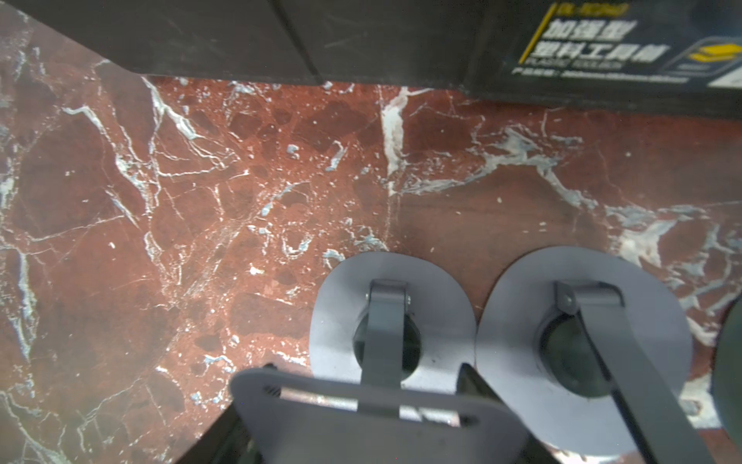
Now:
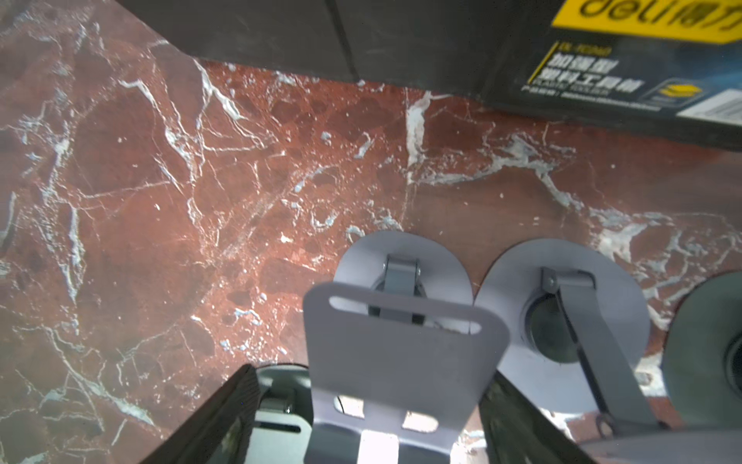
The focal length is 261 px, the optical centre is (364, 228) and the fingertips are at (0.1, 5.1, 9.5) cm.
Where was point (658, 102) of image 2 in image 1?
[685, 71]
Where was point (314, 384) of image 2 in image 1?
out of view
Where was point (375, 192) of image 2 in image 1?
[353, 208]
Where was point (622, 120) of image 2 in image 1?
[637, 99]
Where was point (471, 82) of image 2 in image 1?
[451, 70]
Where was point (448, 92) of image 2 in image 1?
[426, 85]
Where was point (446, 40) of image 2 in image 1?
[414, 16]
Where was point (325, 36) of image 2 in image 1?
[272, 30]
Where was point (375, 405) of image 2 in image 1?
out of view
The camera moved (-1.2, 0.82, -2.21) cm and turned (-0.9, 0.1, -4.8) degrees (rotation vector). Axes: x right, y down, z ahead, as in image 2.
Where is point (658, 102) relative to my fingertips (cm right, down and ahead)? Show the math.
Same point in image 1: (685, 71)
Lens distortion: small
With the camera's turn undone = (685, 71) rotated by (0.9, -0.1, 4.8) degrees = (699, 93)
Shift in x = 699 - 658 = 41 px
Pixels from centre = 699 - 364 = 335 px
Depth = (focal length * move right - pixels from centre * move ahead) / shift = (261 * (-1.2) - 335 * (-2.21)) / 41 = (-313.2 - (-740.35)) / 41 = 427.15 / 41 = 10.4 cm
Right of the camera ≈ 11.8 cm
Down from the camera ≈ -4.7 cm
Offset = (right, down, depth) - fingertips = (11.8, -4.7, 10.4) - (0.1, 5.1, 9.5) = (11.7, -9.8, 0.9) cm
Would the fingertips close on that exact spot? no
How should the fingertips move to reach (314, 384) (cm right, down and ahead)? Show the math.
Same point in image 1: out of view, so can't triangulate
Depth by eye ≈ 9.5 cm
Right of the camera ≈ -1.8 cm
Down from the camera ≈ 5.3 cm
Offset = (right, down, depth) - fingertips = (-1.8, 5.3, 9.5) - (0.1, 5.1, 9.5) = (-1.9, 0.2, 0.0) cm
Would the fingertips close on that exact spot? yes
